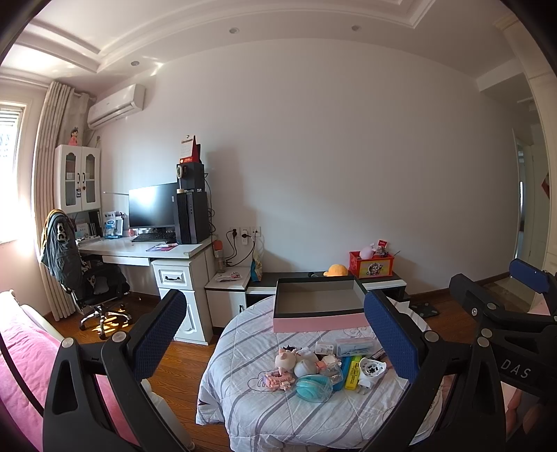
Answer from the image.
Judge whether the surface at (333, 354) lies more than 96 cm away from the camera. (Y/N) N
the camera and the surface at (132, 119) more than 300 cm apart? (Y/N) N
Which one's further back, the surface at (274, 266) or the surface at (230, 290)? The surface at (274, 266)
